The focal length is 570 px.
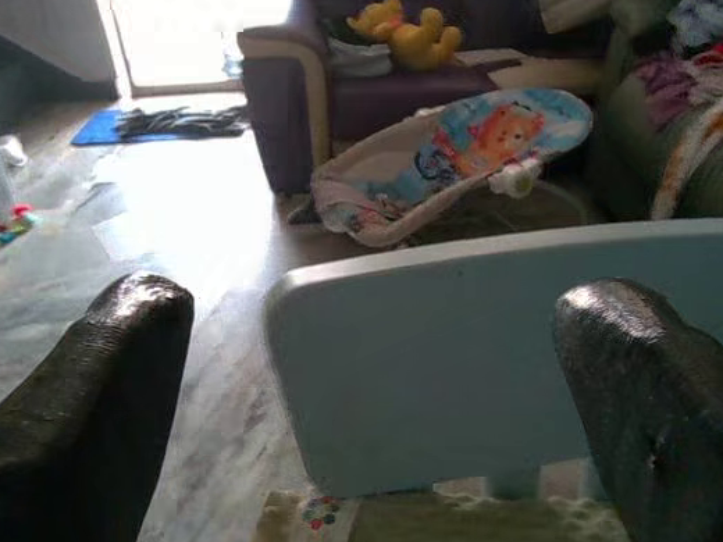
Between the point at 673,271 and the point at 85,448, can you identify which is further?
the point at 673,271

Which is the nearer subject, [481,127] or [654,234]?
[654,234]

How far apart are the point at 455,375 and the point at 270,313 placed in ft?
0.452

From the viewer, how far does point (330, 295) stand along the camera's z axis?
1.174 feet

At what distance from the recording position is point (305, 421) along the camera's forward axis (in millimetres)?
393

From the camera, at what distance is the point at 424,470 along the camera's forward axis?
0.437m

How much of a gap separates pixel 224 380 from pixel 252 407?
9.9 cm

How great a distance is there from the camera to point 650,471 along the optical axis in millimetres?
73

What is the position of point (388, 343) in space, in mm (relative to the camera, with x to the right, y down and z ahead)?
(18, 49, 379)

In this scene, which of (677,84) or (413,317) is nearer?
(413,317)

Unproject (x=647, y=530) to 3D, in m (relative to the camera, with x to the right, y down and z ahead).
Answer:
(0.038, 0.034, 0.075)

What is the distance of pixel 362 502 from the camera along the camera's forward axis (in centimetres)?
43.4

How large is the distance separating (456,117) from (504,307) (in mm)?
1207

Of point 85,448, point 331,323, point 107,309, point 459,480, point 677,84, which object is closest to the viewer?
point 85,448

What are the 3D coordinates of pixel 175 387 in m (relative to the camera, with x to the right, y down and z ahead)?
(-0.031, 0.020, 0.093)

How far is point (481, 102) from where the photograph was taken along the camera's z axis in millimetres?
1511

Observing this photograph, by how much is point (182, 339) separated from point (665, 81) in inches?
55.81

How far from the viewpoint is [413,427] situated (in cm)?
41.4

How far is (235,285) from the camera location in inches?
54.77

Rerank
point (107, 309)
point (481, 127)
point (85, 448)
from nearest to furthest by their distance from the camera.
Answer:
1. point (85, 448)
2. point (107, 309)
3. point (481, 127)

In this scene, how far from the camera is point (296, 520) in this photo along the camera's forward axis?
0.422m

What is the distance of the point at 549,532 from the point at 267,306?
0.288 metres

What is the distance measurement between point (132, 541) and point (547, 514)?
45.2 centimetres
